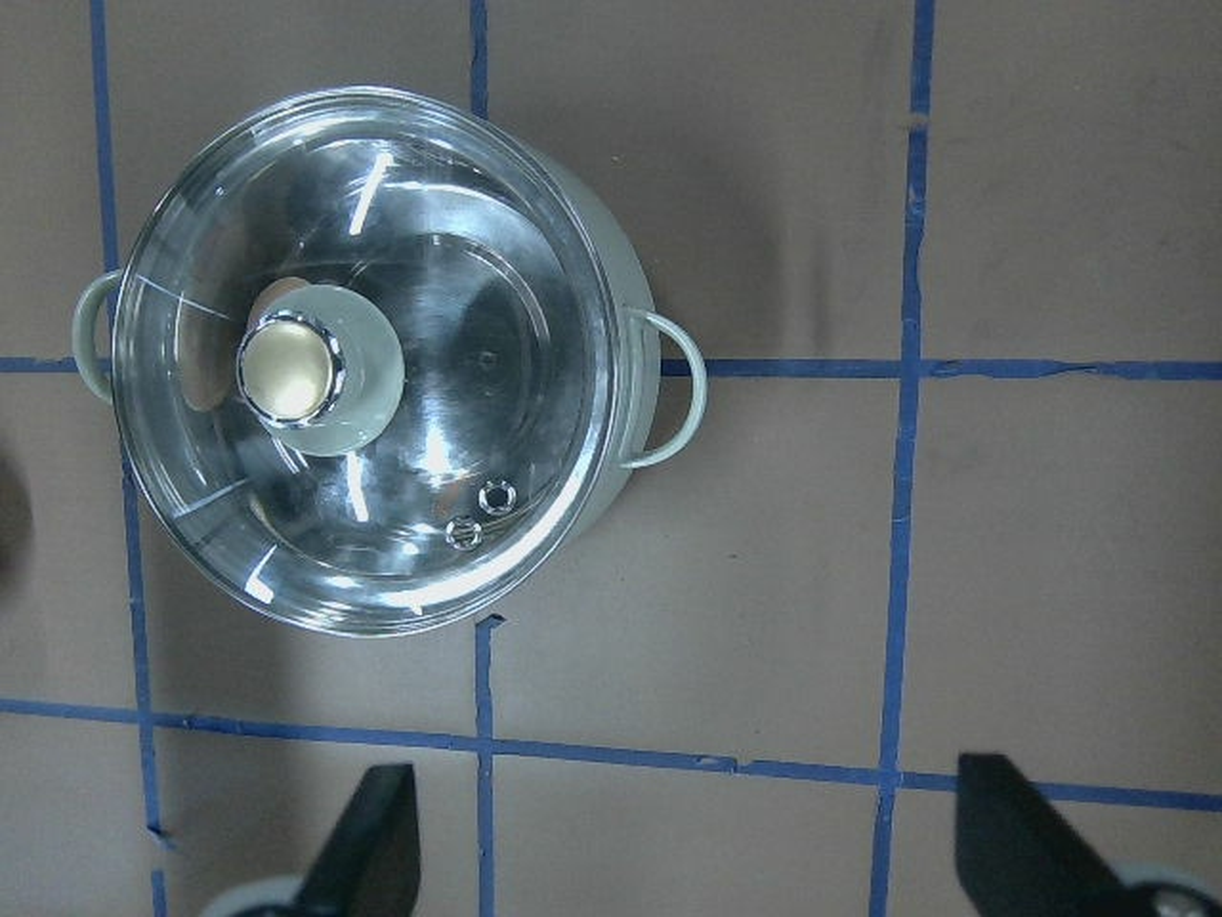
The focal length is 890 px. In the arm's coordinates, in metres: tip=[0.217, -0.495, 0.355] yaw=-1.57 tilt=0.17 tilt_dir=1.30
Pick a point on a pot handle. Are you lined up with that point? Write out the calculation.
Pot handle: at (96, 295)
Where the gripper would land: (742, 516)
Gap right in the image ≈ -0.307 m
Gap up in the image ≈ 0.125 m
Image right, in the arm's axes = (cos(yaw), sin(yaw)) = (cos(-1.57), sin(-1.57)) = (0.001, -1.000)
Image up, in the arm's axes = (-sin(yaw), cos(yaw)) = (1.000, 0.001)
Move = gap right * image right + gap up * image up = -0.307 * (0.001, -1.000) + 0.125 * (1.000, 0.001) = (0.125, 0.307) m
Target = tip + move = (0.217, -0.495) + (0.125, 0.307) = (0.342, -0.188) m
Distance to move = sqrt(0.125^2 + 0.307^2) = 0.331 m
Lined up (within 0.02 m)? 0.331 >= 0.02, so no
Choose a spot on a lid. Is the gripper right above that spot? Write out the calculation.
Lid: at (379, 195)
Where the gripper would land: (742, 516)
Gap right in the image ≈ -0.185 m
Gap up in the image ≈ 0.179 m
Image right, in the arm's axes = (cos(yaw), sin(yaw)) = (cos(-1.57), sin(-1.57)) = (0.001, -1.000)
Image up, in the arm's axes = (-sin(yaw), cos(yaw)) = (1.000, 0.001)
Move = gap right * image right + gap up * image up = -0.185 * (0.001, -1.000) + 0.179 * (1.000, 0.001) = (0.179, 0.185) m
Target = tip + move = (0.217, -0.495) + (0.179, 0.185) = (0.396, -0.310) m
Distance to move = sqrt(0.179^2 + 0.185^2) = 0.257 m
Lined up (within 0.02 m)? 0.257 >= 0.02, so no
